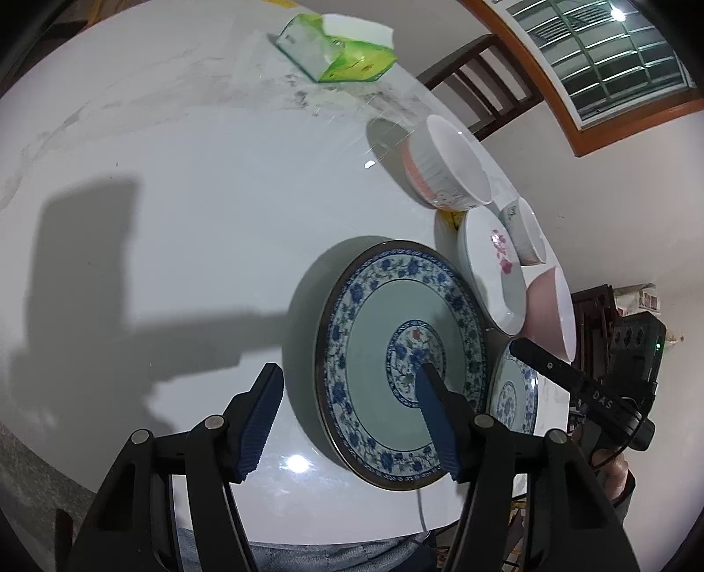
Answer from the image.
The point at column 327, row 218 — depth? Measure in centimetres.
Approx. 20.0 cm.
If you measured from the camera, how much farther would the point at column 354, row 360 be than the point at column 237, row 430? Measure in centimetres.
Approx. 10.7 cm.
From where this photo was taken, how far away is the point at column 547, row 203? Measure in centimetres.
Approx. 107.9 cm.
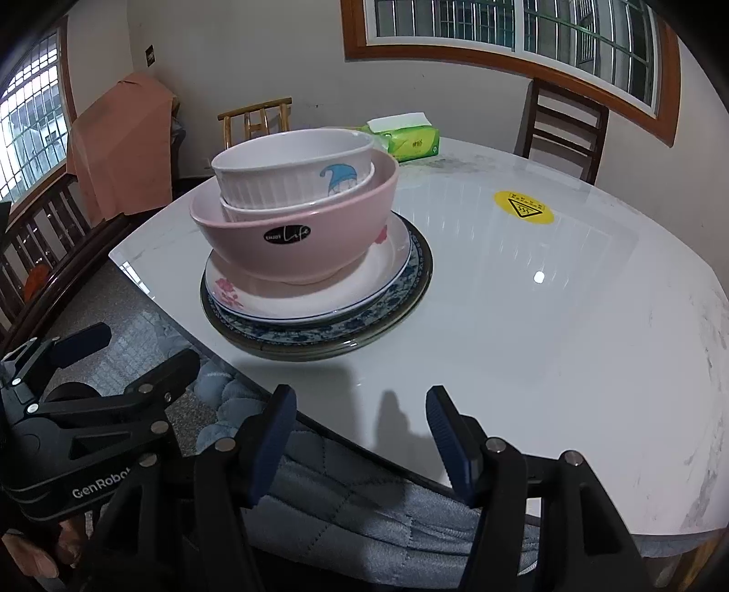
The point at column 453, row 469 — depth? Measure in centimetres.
Approx. 7.6 cm.
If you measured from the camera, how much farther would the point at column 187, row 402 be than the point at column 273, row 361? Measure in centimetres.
Approx. 61.7 cm.
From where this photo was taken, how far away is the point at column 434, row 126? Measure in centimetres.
Approx. 97.1 cm.
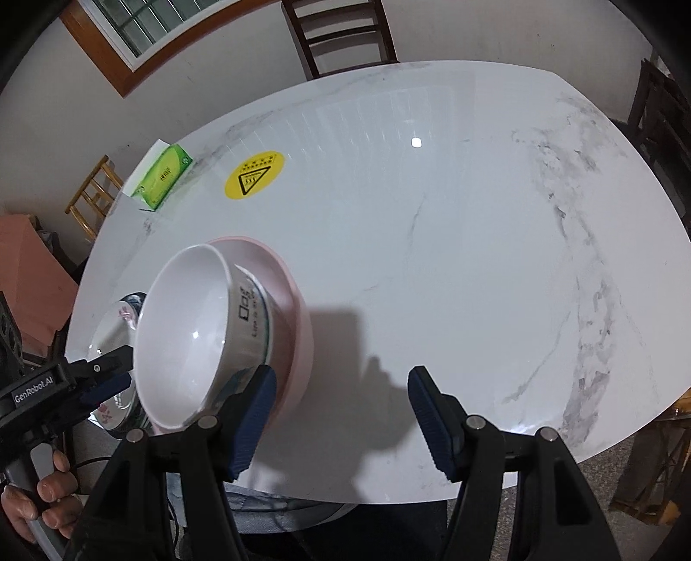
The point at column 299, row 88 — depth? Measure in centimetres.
Approx. 43.0 cm.
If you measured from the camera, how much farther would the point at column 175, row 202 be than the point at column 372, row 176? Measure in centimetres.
Approx. 10.8 cm.
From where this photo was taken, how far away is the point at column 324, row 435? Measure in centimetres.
Approx. 18.3 cm.
